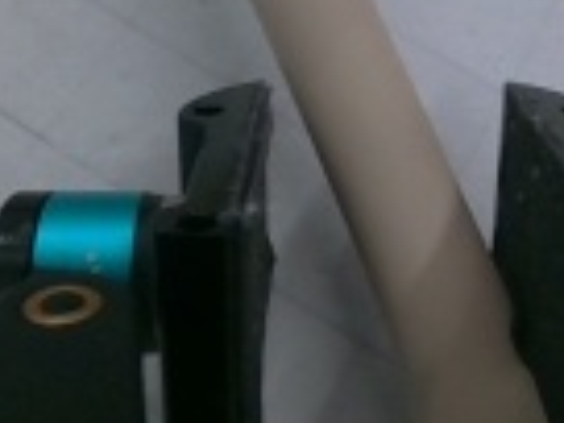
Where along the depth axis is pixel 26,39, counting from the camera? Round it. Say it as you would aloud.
Five inches.
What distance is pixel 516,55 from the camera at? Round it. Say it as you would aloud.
Five inches.
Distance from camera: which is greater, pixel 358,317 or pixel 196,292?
Pixel 358,317.
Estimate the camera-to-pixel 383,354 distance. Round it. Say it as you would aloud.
Four inches.
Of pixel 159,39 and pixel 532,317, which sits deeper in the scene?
Pixel 159,39.
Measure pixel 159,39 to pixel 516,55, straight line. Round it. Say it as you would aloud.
Two inches.
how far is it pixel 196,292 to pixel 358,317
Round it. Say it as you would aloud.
Two inches.
